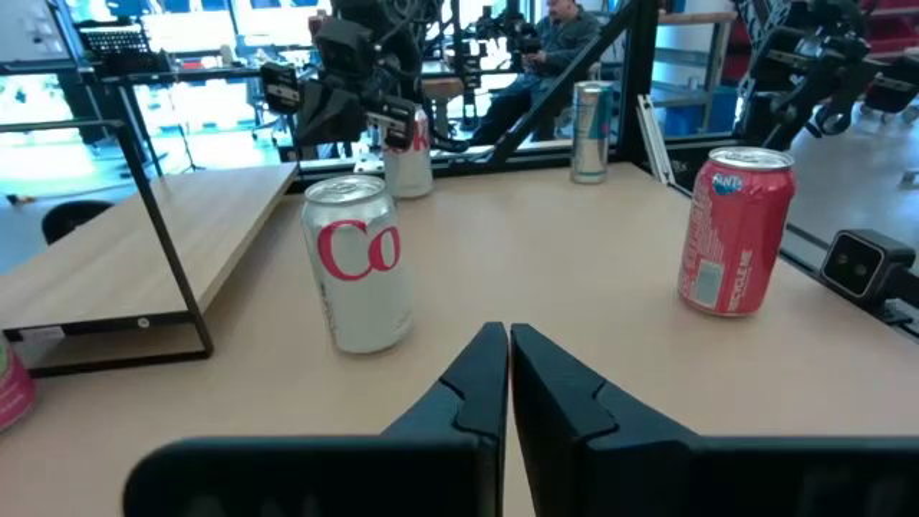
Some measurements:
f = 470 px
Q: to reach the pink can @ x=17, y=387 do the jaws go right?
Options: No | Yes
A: No
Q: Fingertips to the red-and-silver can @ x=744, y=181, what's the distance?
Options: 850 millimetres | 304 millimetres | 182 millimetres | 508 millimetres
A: 304 millimetres
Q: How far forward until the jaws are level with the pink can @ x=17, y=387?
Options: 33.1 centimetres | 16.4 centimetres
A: 16.4 centimetres
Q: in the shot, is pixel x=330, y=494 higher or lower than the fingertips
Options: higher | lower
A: lower
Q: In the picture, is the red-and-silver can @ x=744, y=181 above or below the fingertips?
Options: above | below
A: above
